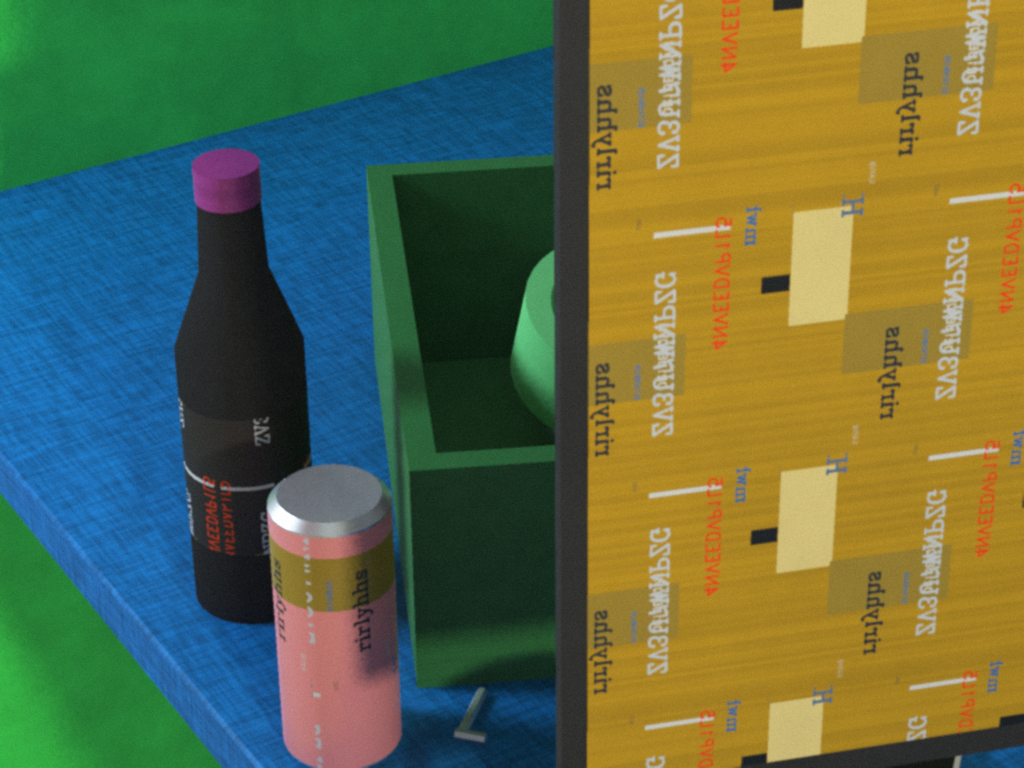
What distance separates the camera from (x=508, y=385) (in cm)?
146.4

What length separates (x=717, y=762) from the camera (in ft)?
3.080

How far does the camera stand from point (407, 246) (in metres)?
1.447

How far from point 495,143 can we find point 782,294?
894mm

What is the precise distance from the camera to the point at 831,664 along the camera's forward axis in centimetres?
92.7

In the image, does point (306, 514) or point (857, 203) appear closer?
point (857, 203)

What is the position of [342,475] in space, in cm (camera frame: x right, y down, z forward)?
(-7.3, 3.9, 115.1)

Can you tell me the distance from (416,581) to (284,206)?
496 millimetres

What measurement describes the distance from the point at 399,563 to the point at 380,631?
0.172 m

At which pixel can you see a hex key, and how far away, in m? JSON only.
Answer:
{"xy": [469, 719], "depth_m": 1.214}

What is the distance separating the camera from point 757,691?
3.039 feet

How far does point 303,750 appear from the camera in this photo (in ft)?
3.887

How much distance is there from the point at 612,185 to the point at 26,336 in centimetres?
77.4

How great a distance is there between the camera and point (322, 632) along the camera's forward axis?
114.5 cm

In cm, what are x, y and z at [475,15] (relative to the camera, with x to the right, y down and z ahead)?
(-2.5, -24.8, 180.8)

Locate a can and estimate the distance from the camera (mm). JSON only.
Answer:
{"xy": [335, 616], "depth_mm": 1140}

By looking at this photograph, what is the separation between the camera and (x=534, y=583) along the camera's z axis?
1.218m

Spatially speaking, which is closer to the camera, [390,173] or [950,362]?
[950,362]

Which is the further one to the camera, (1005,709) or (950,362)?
(1005,709)
